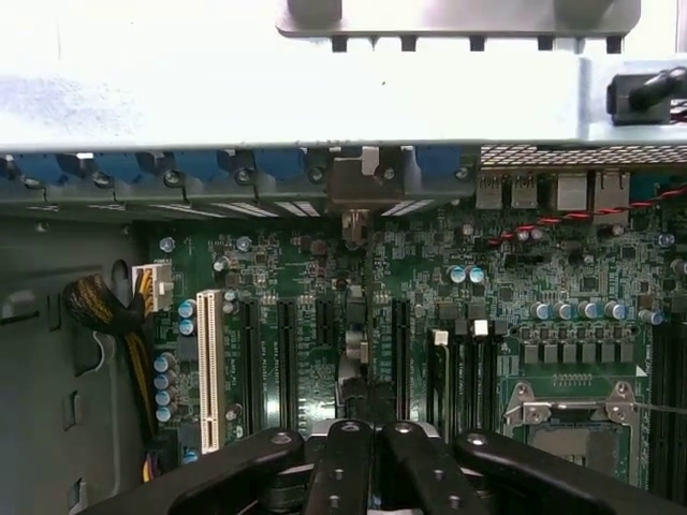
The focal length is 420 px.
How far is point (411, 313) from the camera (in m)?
0.227
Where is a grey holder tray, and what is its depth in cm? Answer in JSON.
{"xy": [304, 18], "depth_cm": 23.3}
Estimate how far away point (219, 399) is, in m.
0.220
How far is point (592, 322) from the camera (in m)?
0.227
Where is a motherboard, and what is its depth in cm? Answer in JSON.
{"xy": [456, 326], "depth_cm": 21.1}
